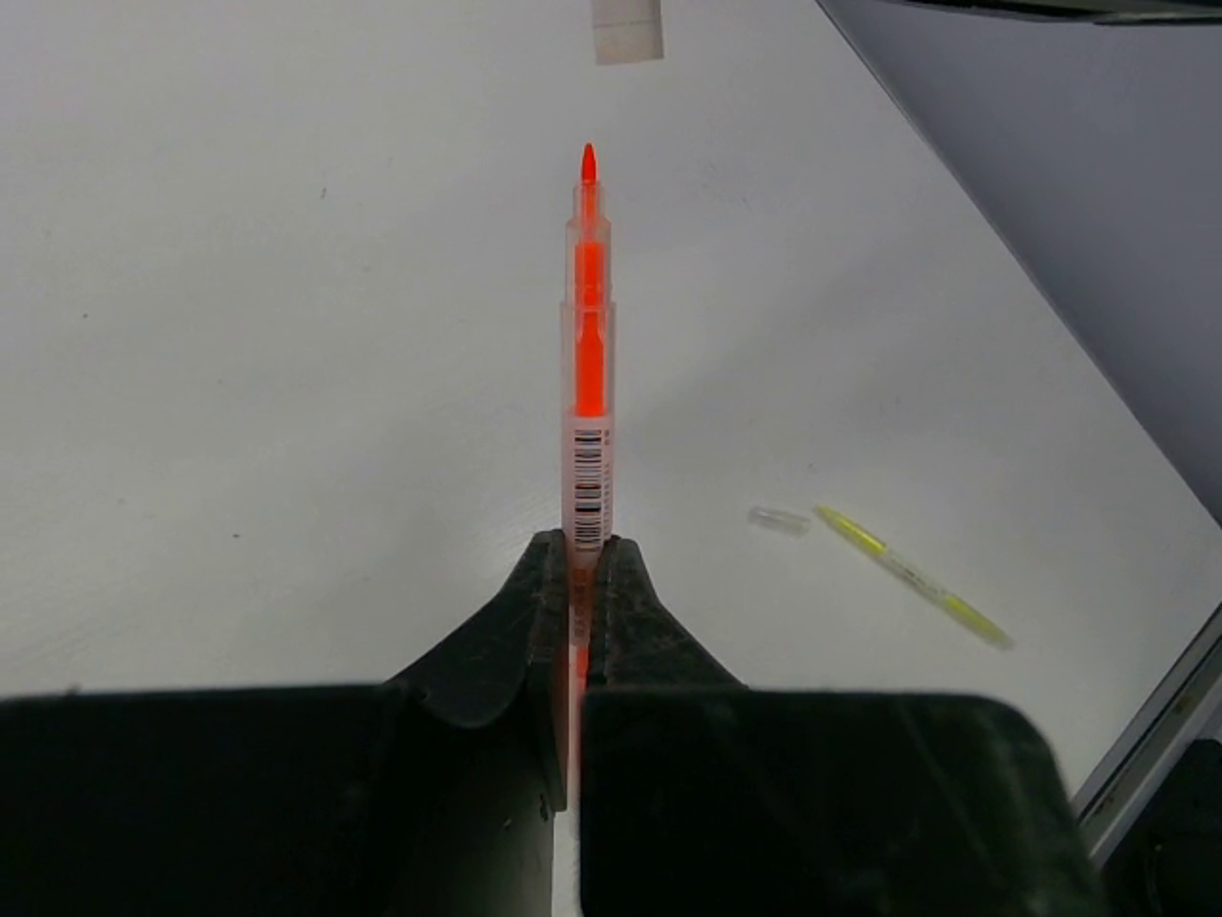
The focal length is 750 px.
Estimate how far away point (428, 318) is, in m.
0.392
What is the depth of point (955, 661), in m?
0.430
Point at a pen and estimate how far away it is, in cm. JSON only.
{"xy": [837, 520], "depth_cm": 43.6}
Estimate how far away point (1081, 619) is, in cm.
47.5
